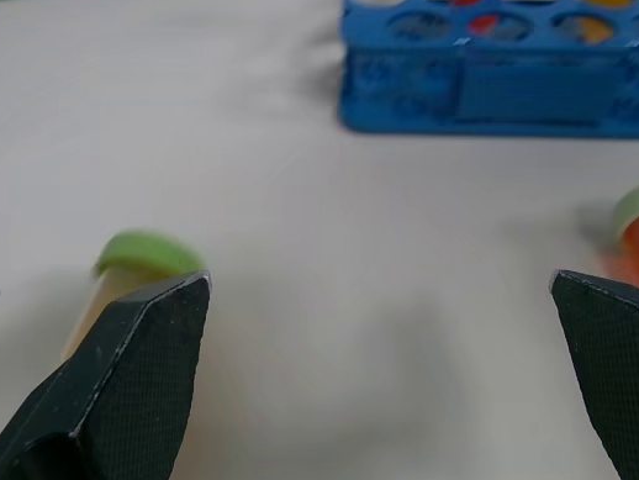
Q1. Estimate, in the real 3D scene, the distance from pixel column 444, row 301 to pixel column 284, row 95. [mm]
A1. 146 mm

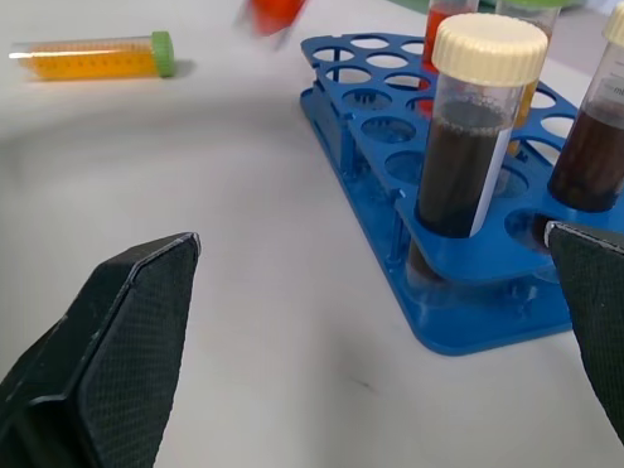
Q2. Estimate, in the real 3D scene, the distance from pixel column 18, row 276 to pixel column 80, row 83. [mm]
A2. 219 mm

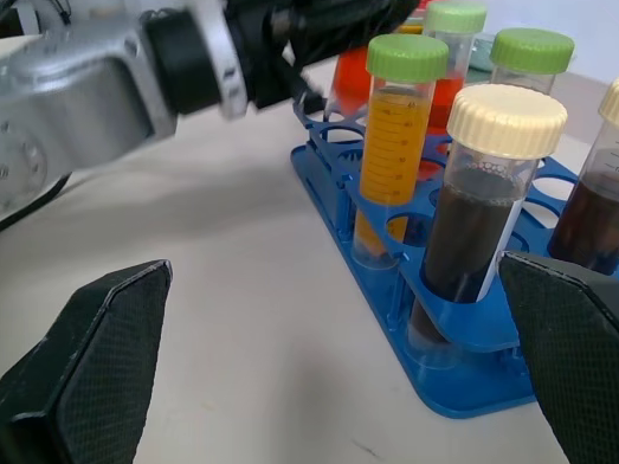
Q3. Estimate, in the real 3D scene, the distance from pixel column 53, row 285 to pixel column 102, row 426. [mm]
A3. 186 mm

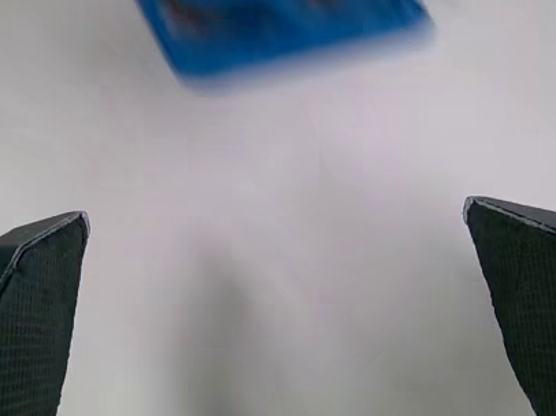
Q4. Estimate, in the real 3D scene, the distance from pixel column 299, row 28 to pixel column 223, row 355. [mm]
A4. 143 mm

